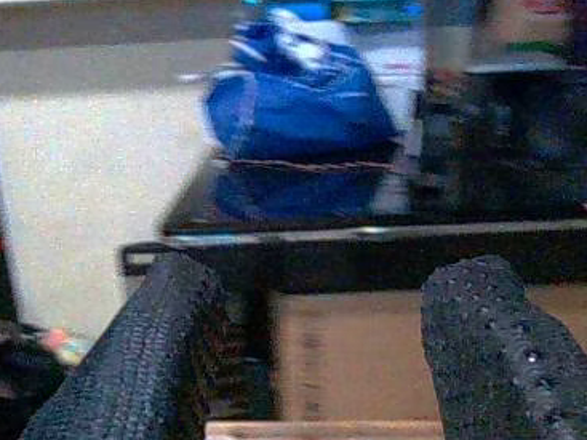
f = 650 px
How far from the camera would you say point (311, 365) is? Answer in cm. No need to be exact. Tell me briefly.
Estimated at 73 centimeters.
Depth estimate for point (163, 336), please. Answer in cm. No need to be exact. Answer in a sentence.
It's about 8 centimeters away.
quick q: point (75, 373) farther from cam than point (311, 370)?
nope
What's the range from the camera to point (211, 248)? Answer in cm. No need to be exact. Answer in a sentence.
It's about 69 centimeters away.
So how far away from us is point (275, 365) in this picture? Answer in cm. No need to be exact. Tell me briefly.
Estimated at 75 centimeters.
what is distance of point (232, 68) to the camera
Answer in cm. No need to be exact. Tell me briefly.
About 105 centimeters from the camera.
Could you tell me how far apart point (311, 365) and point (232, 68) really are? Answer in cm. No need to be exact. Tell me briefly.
Roughly 53 centimeters in a straight line.
